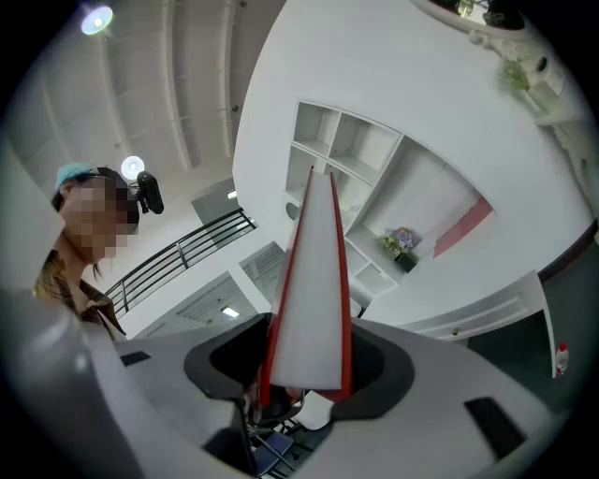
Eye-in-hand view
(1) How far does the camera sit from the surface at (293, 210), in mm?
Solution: I'd estimate 1265 mm.
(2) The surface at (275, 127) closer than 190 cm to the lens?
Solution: yep
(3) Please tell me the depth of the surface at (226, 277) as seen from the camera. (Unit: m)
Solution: 2.178 m.
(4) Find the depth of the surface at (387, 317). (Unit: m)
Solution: Depth: 0.648 m.
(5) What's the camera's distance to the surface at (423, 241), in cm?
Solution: It's 74.2 cm away.
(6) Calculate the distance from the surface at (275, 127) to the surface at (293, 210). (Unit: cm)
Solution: Around 84.9 cm.
